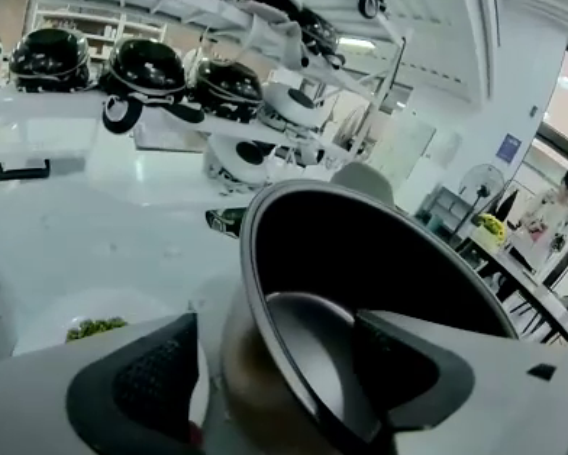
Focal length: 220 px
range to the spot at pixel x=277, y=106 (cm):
106.0
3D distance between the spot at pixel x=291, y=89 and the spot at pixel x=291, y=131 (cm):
26.6
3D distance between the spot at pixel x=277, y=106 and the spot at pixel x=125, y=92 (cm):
73.2
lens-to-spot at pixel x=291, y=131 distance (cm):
109.2
